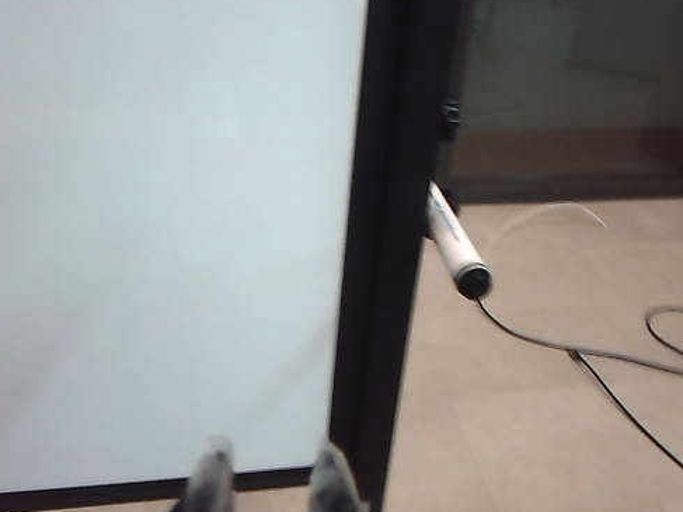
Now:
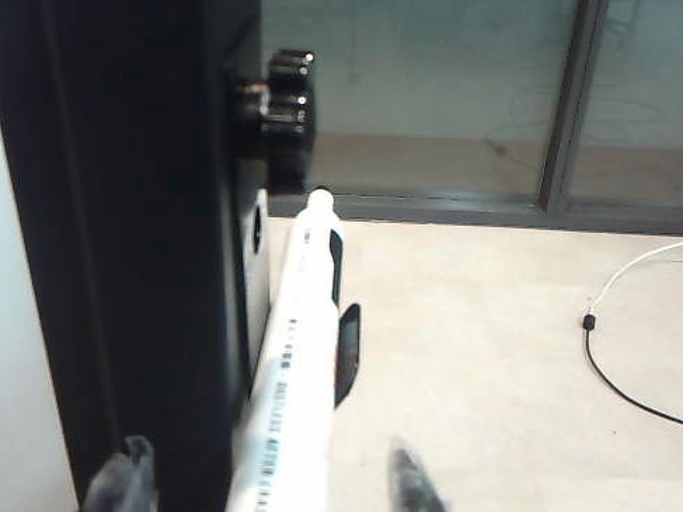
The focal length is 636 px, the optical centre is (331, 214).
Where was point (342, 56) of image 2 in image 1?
hidden
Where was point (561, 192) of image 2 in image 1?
[445, 172]
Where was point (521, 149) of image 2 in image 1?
hidden
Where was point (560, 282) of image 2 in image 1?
hidden
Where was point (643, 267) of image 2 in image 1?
[514, 230]
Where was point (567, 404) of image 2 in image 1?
[467, 343]
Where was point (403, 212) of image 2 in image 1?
hidden
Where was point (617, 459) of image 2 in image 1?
[509, 379]
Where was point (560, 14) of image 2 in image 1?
hidden
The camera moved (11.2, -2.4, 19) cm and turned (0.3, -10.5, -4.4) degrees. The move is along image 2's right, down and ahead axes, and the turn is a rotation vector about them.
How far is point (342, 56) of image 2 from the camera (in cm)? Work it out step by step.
Match in image 1: hidden, so can't triangulate
Estimated depth ≈ 170.4 cm
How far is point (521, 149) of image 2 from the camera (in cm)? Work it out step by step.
Match in image 1: hidden, so can't triangulate
Estimated depth ≈ 182.4 cm
